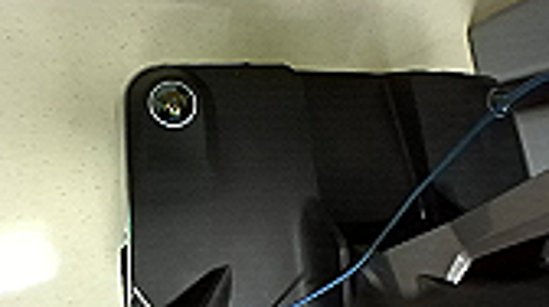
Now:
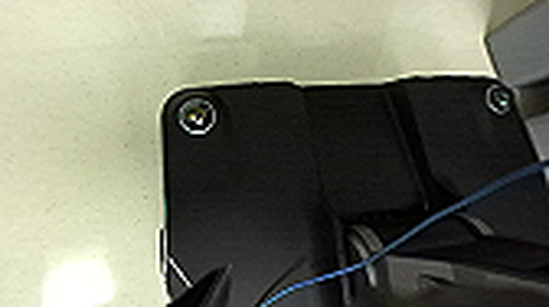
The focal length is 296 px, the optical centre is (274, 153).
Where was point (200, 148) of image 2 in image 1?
[176, 145]
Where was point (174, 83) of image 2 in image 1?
[134, 49]
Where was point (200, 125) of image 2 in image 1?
[177, 117]
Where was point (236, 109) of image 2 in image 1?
[222, 96]
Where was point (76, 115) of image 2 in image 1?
[1, 81]
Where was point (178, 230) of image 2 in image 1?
[146, 249]
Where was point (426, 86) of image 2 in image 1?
[430, 81]
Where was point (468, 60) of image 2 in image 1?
[451, 50]
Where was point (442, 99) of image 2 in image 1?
[446, 98]
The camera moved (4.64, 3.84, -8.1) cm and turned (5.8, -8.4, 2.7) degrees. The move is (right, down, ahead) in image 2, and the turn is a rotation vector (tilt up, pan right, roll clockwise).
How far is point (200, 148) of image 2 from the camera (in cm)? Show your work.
Same point in image 1: (176, 145)
Lens distortion: small
With the camera's turn undone = (176, 145) rotated by (-5.8, 8.4, -2.7) degrees = (222, 178)
Parallax in y = 178 − 148 = 30 px
Pixels from centre = 178 − 153 = 25 px
Depth = (focal length × move down − pixels from centre × move ahead) ÷ parallax = (296 × 3.84 − 25 × (-8.1)) ÷ 30 = (1136.64 − (-202.5)) ÷ 30 = 1339.14 ÷ 30 = 44.6 cm
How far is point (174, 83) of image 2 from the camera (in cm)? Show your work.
Same point in image 1: (134, 49)
Lens distortion: small
With the camera's turn undone = (134, 49) rotated by (-5.8, 8.4, -2.7) degrees = (183, 91)
Parallax in x = 183 − 174 = 9 px, too small to triangulate
Depth by eye ≈ 74.4 cm
